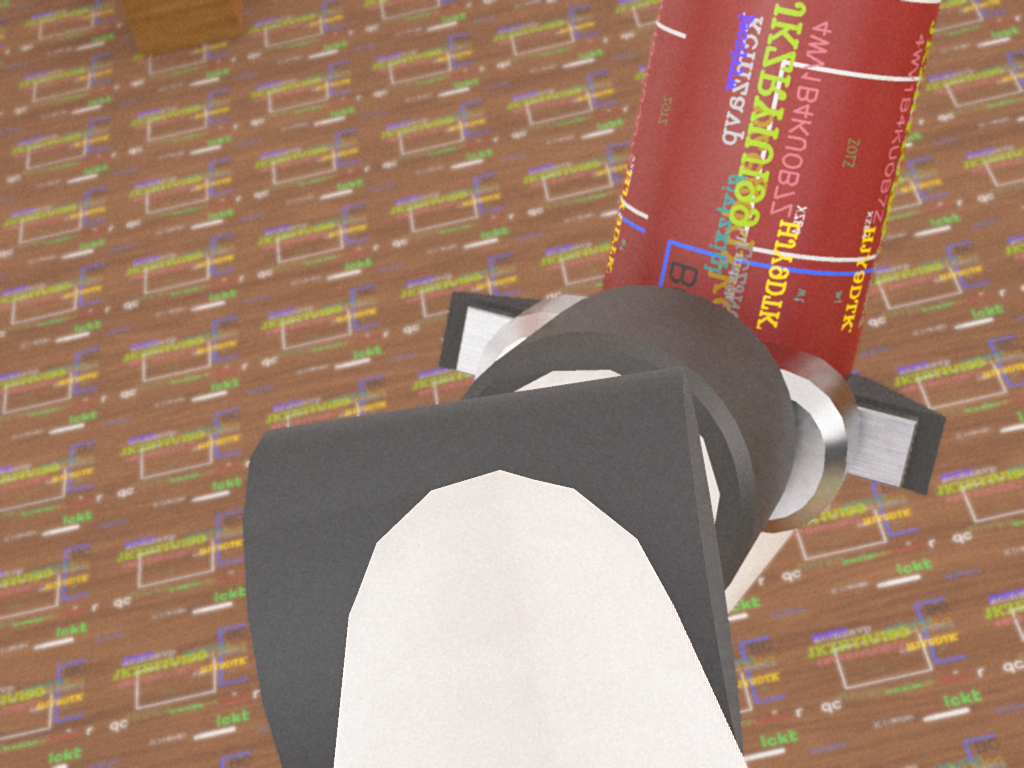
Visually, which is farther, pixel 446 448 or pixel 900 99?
pixel 900 99

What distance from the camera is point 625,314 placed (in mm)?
497

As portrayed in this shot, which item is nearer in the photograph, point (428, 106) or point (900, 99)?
point (900, 99)

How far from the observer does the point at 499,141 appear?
2.883 m

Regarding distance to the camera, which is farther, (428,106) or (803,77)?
(428,106)

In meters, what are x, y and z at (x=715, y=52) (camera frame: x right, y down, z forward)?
(0.054, -0.089, 0.578)

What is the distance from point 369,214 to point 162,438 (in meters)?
0.446

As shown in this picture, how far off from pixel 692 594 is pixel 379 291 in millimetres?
2327

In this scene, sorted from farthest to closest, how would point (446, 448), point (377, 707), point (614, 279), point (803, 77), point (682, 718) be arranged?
point (614, 279) > point (803, 77) > point (446, 448) > point (377, 707) > point (682, 718)

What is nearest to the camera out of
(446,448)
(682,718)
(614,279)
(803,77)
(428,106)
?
(682,718)

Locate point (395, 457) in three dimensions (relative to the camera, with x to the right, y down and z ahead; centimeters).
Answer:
(-2.1, 1.4, 39.7)

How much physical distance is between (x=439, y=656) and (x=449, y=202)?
2.531 meters

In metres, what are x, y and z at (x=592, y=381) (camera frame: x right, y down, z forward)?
(0.015, 0.000, 0.413)

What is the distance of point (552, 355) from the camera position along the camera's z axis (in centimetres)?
47.9

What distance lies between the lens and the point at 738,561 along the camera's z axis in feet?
1.574

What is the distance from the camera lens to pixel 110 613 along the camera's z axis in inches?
92.81

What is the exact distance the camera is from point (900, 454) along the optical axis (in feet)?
1.844

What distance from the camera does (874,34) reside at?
0.572 m

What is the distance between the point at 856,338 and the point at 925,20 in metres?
0.092

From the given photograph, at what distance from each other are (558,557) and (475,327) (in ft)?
0.856

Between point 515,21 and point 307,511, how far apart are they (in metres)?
2.762

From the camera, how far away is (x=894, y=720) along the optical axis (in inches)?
80.46

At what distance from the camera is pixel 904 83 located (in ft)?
1.921
